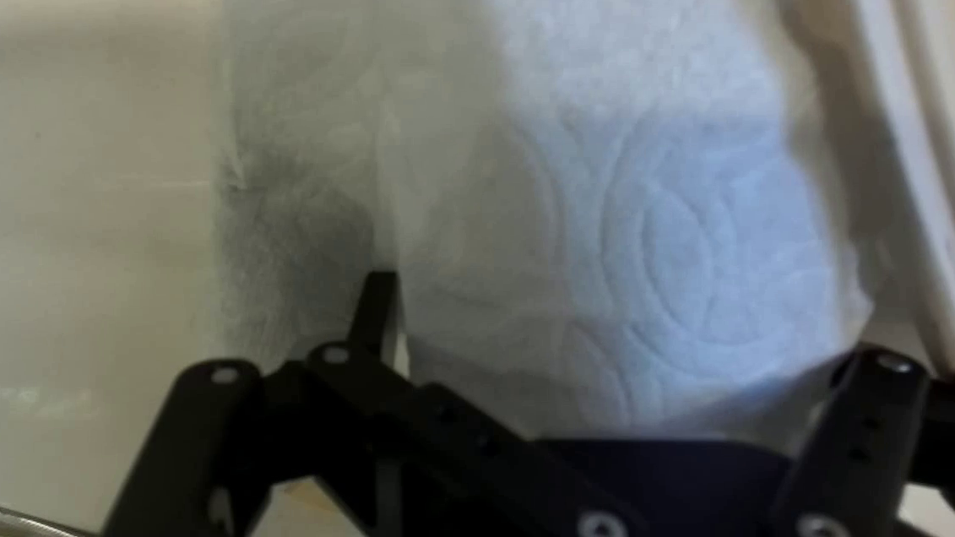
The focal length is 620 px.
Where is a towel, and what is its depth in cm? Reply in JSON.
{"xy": [660, 208], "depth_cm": 12.7}
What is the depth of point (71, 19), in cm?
13.5
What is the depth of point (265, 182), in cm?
15.0
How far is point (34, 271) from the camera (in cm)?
17.4
